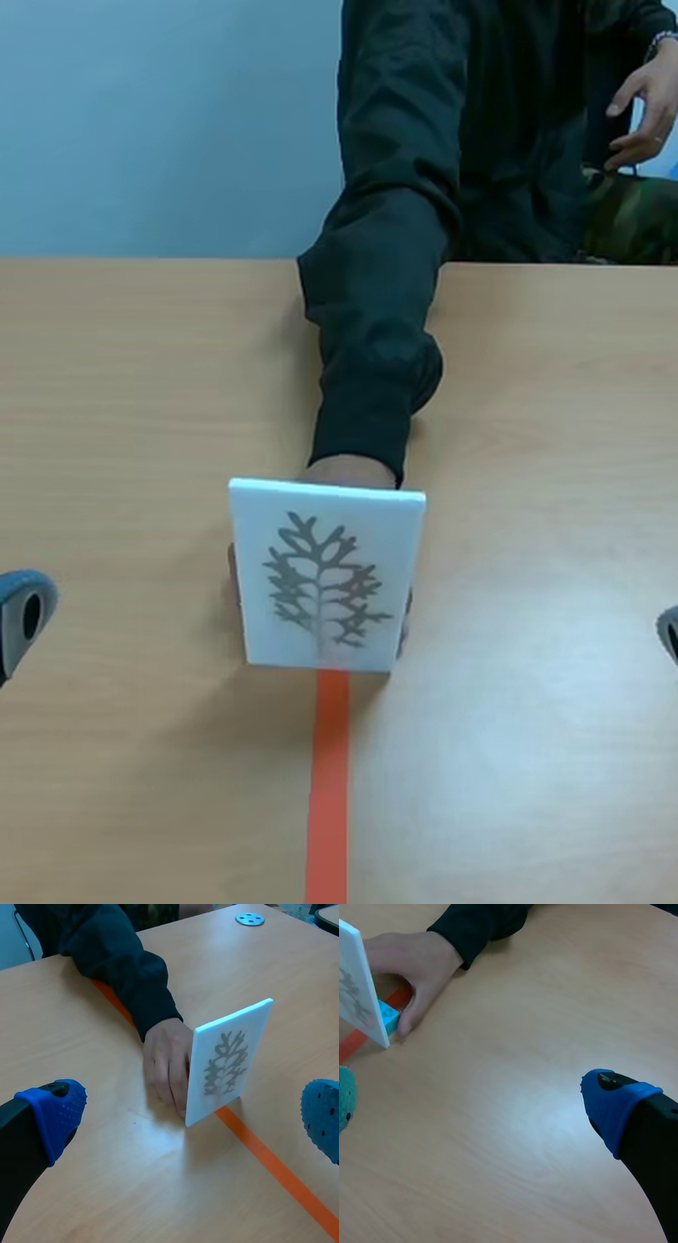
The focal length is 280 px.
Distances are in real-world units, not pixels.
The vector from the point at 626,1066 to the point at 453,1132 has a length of 23.2 centimetres.
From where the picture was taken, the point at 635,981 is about 42.8 centimetres away.
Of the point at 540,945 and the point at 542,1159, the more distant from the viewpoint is the point at 540,945.
